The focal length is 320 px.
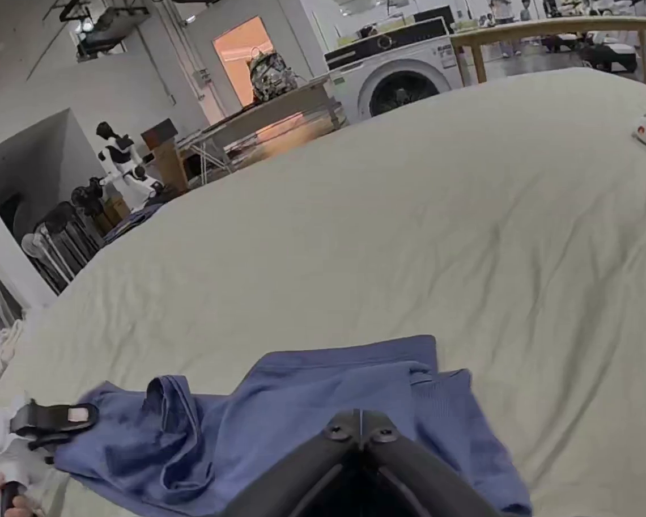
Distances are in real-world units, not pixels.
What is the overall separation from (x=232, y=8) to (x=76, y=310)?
22.208 ft

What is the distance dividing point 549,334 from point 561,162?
0.991 feet

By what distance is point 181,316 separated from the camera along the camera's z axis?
18.07 inches

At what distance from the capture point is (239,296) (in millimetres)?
428

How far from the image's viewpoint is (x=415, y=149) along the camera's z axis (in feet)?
1.951

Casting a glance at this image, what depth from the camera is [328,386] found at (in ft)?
0.781

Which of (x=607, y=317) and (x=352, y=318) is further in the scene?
(x=352, y=318)

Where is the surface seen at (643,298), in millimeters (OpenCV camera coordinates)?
(250, 29, 165)

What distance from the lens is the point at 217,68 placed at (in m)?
5.786

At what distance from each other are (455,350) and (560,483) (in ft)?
0.420

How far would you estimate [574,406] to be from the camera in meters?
0.148

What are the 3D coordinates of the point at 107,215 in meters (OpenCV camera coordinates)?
(-3.371, -0.693, 4.324)

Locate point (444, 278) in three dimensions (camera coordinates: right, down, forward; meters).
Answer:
(0.116, 0.019, 0.293)

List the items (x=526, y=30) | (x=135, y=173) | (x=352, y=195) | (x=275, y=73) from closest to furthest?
1. (x=352, y=195)
2. (x=526, y=30)
3. (x=275, y=73)
4. (x=135, y=173)

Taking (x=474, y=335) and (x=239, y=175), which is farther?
(x=239, y=175)

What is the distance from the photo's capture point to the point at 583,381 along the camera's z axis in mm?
156

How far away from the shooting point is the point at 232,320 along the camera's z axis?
39.4cm

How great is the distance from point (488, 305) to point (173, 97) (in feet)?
22.912

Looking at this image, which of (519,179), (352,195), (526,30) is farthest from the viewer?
(526,30)

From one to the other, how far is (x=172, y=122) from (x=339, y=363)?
6.447 meters

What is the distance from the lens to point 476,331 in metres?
0.231

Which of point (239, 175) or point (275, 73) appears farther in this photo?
point (275, 73)

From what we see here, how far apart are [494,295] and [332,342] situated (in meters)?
0.153
